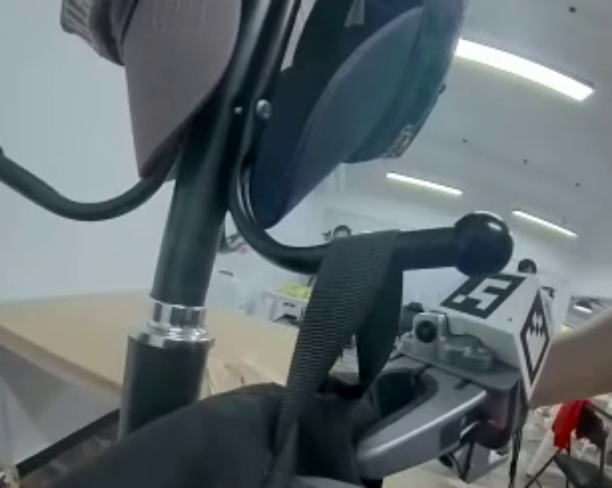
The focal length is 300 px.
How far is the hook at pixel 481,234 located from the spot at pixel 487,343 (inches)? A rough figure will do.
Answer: 6 inches
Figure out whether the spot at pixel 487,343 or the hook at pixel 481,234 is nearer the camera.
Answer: the hook at pixel 481,234
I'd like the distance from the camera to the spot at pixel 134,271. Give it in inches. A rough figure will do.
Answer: 51 inches
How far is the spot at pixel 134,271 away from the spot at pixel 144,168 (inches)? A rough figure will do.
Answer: 54 inches
